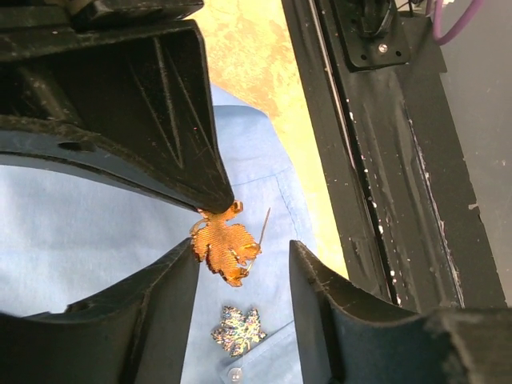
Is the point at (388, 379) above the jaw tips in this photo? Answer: No.
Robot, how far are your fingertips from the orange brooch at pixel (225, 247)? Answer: My estimate: 9 millimetres.
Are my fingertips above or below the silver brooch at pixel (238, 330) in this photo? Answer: The fingertips appear above the silver brooch at pixel (238, 330) in the photo.
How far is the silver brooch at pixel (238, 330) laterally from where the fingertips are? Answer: Roughly 10 millimetres left for the silver brooch at pixel (238, 330).
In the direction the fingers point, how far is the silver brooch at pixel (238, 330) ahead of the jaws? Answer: Still 5 millimetres.
